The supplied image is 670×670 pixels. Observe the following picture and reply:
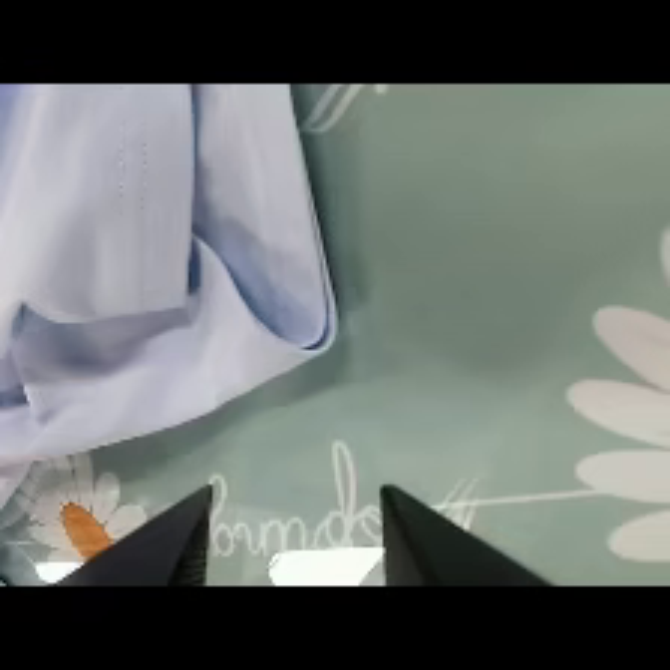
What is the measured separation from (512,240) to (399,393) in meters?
0.06

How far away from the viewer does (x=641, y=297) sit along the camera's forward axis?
162 mm

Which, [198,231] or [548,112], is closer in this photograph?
[548,112]

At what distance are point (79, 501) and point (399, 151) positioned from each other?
0.26m

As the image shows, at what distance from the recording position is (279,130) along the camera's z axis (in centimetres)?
19.7

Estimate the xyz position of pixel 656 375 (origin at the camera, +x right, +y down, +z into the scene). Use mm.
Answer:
(89, 1, 168)

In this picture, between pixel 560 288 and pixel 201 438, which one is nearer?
pixel 560 288

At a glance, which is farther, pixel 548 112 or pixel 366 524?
pixel 366 524

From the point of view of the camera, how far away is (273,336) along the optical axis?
0.23 metres

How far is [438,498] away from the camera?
0.22 meters

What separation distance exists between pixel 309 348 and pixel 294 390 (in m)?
0.02

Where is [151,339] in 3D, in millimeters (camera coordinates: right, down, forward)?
(-55, -13, 268)

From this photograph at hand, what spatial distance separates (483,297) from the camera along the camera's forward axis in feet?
0.61

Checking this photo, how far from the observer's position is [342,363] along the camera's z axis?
22.1 cm

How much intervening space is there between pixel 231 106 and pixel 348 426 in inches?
4.23

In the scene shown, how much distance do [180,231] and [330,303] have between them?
0.06 metres

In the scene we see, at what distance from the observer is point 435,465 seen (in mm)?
216

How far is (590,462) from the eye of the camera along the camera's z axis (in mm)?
187

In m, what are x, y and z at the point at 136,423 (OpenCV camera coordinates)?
(-0.064, 0.021, 0.281)

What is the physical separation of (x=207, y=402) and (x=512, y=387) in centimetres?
11.5

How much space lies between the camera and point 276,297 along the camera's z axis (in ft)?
0.73
